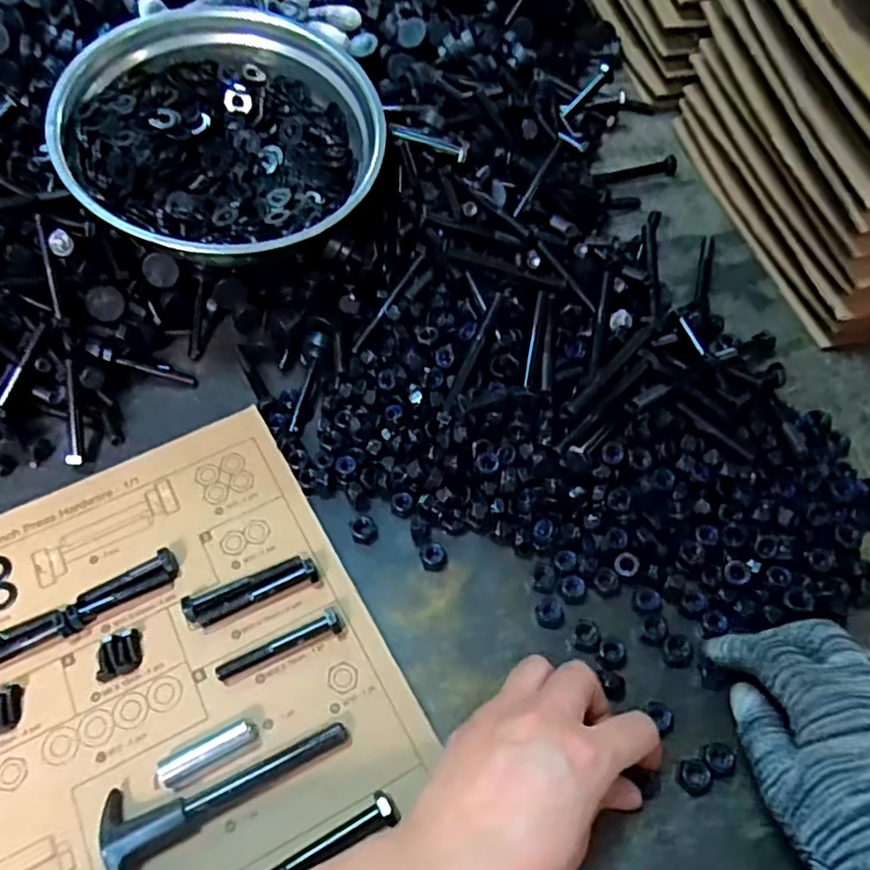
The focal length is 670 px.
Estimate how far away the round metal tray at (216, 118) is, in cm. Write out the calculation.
Endpoints: (45, 133), (387, 133)
True size ~ 24.2 cm
Apparent size = 387 - 45 = 342 px
Distance = focal length * true size / apparent size = 670 * 24.2 / 342 = 47.4 cm
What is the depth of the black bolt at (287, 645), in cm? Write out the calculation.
Endpoints: (217, 679), (342, 617)
True size ~ 8.2 cm
Apparent size = sqrt((342 - 217)**2 + (679 - 617)**2) = 140 px
Distance = focal length * true size / apparent size = 670 * 8.2 / 140 = 39.2 cm
